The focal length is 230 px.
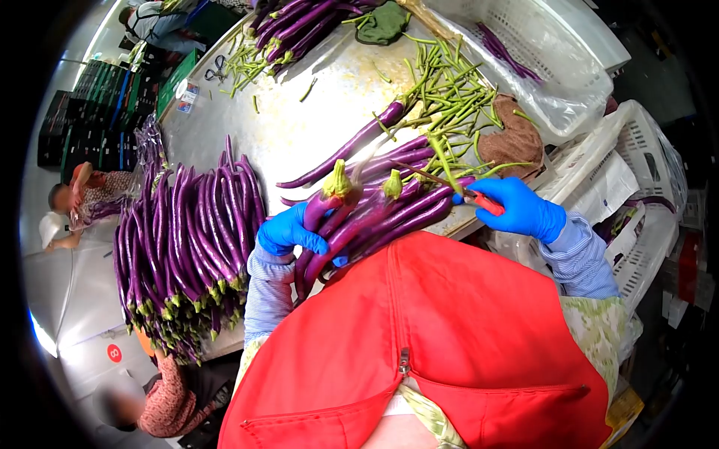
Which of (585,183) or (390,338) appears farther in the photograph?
(585,183)

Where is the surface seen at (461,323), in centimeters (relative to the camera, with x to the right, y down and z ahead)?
(8.3, 9.1, 18.5)

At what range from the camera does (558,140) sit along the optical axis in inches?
16.41

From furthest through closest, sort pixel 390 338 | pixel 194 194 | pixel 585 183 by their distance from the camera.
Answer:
pixel 194 194, pixel 585 183, pixel 390 338

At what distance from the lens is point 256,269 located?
322mm

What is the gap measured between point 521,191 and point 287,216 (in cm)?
31.6

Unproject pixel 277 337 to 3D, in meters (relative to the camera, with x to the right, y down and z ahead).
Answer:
(-0.120, 0.145, 0.251)

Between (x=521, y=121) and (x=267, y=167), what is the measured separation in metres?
0.62

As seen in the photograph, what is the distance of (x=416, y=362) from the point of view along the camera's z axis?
155 mm

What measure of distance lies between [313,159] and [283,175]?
0.298ft

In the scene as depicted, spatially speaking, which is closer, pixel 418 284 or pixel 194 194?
pixel 418 284

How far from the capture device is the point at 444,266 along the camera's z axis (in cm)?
26.8

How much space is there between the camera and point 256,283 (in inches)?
12.84

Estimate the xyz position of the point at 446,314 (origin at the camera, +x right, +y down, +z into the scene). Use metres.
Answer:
(0.070, 0.083, 0.194)

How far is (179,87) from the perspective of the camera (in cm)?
53.6

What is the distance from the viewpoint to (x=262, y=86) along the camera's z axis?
52.8cm

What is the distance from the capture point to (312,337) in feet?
0.76

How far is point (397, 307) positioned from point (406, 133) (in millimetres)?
370

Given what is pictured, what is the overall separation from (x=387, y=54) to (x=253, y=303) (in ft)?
2.00

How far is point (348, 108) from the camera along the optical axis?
484mm

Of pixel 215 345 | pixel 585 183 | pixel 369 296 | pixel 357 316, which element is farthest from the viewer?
pixel 215 345

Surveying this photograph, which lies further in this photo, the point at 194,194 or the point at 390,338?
the point at 194,194

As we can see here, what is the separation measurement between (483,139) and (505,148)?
0.167ft
